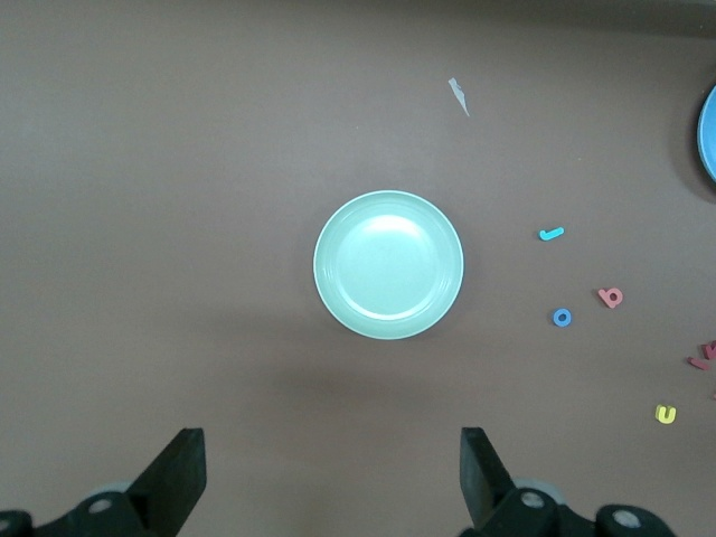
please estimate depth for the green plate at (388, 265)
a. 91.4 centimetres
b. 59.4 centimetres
b
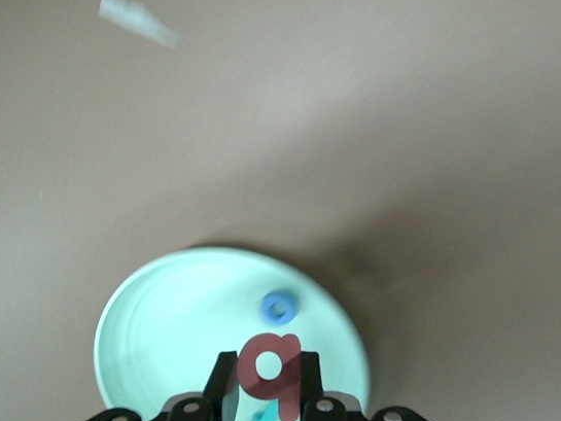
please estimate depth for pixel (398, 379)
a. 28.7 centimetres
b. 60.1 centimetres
a
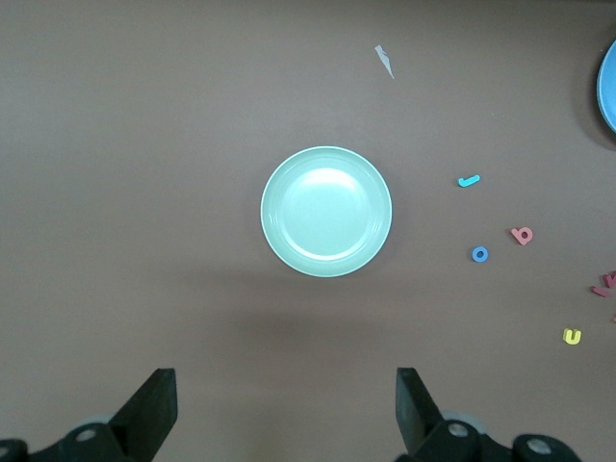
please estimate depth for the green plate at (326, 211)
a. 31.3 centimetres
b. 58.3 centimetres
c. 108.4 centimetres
b
